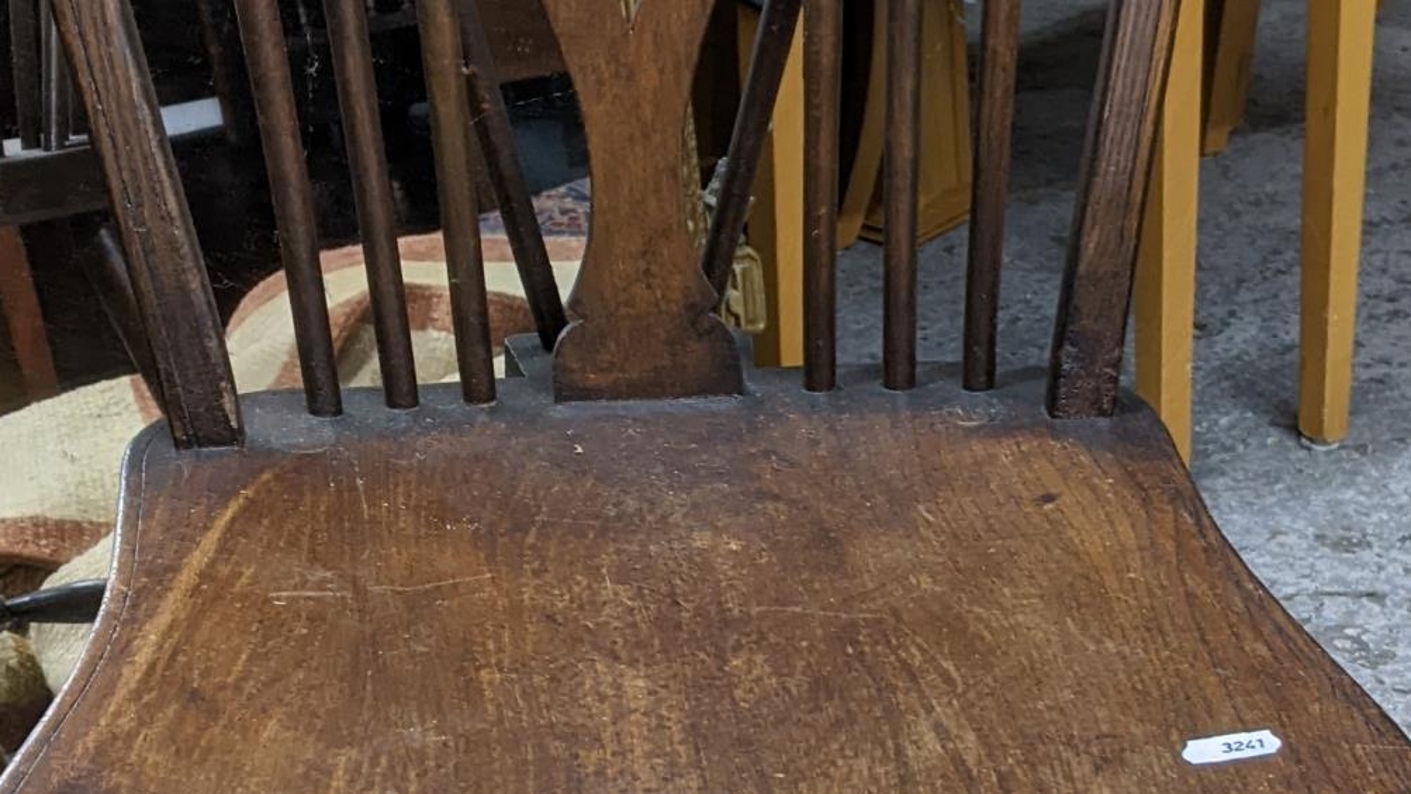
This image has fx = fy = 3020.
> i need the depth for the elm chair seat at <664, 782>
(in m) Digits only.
0.839
